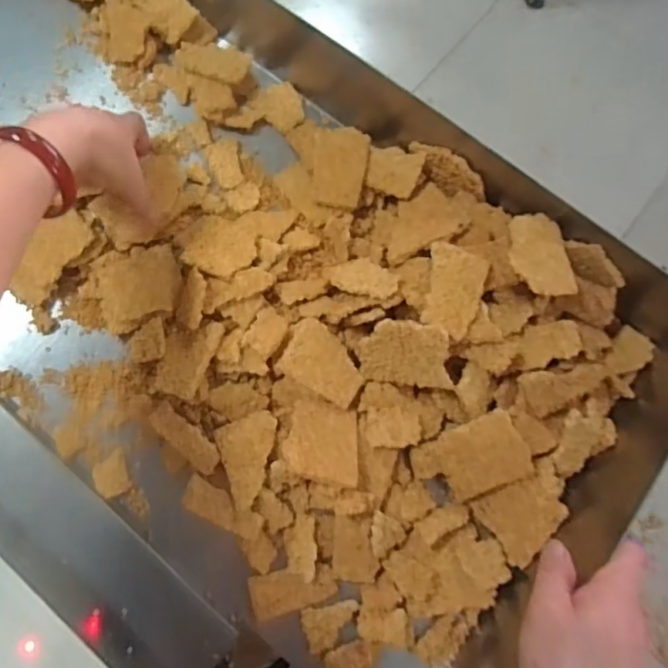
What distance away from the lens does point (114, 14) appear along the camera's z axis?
0.514 metres

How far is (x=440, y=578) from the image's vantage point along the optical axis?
0.493 m

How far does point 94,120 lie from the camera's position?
0.378 metres

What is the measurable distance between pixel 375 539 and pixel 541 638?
0.126 metres

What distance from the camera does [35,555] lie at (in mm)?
445

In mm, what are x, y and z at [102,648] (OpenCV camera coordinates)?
(-177, 234, 441)

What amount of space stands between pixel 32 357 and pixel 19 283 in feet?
0.220

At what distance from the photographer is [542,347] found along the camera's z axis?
1.641ft

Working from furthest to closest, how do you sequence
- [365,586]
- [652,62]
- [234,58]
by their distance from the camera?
[652,62] → [234,58] → [365,586]

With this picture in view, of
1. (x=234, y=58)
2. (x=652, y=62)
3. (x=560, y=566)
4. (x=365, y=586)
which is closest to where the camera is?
(x=560, y=566)

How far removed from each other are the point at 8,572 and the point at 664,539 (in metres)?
1.275

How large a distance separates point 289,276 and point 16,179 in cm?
25.2

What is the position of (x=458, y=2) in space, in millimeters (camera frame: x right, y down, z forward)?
(313, -856, 1465)

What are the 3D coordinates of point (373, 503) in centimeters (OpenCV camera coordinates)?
(2.6, 12.8, 47.5)

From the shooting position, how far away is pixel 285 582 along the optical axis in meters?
0.471

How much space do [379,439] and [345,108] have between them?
31.4cm

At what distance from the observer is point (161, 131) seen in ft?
1.739

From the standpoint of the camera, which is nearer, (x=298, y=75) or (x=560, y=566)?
(x=560, y=566)

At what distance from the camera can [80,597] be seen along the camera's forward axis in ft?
1.458

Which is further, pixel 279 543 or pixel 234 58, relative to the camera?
pixel 234 58

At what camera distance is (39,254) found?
0.469m

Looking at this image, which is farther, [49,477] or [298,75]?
[298,75]

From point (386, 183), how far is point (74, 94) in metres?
0.324
